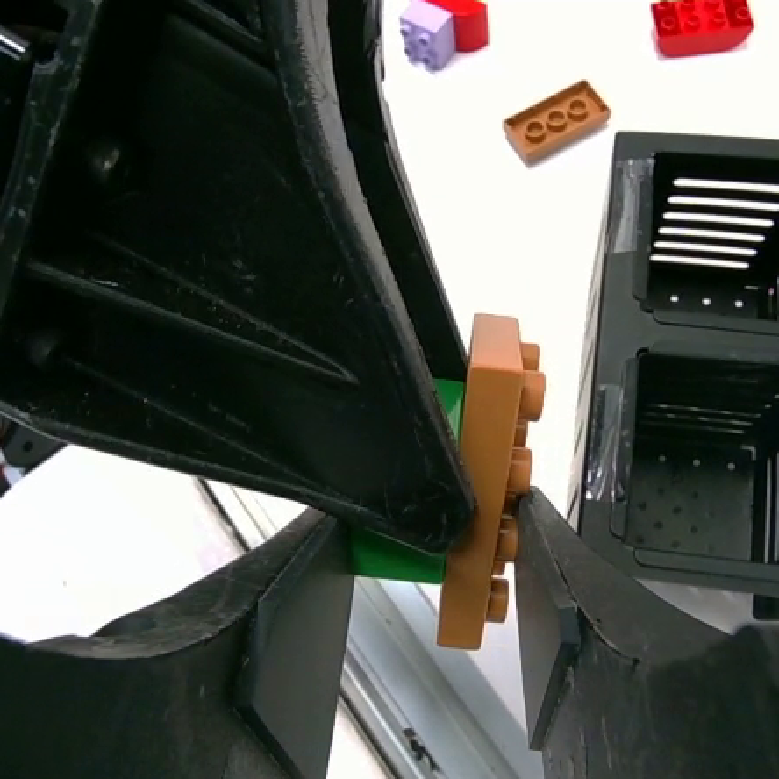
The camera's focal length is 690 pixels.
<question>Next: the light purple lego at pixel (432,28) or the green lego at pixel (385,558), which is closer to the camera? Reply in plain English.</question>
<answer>The green lego is closer to the camera.</answer>
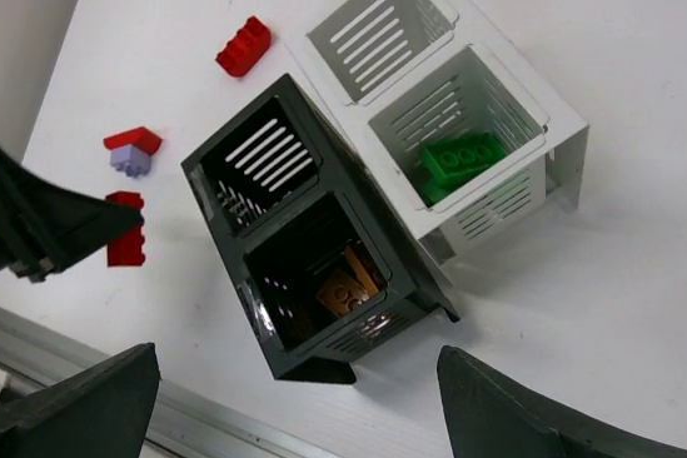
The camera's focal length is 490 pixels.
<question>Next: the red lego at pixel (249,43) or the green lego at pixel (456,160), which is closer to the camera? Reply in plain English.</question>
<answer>The green lego is closer to the camera.</answer>
